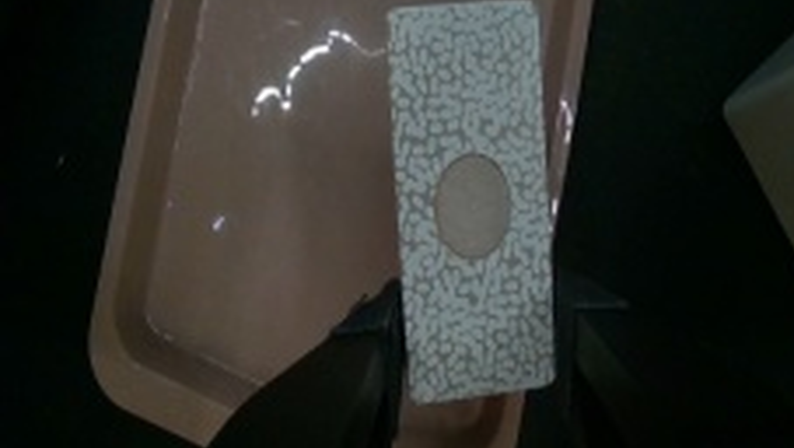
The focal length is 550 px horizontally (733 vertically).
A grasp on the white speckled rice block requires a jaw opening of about 0.033 m.
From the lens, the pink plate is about 0.209 m away.
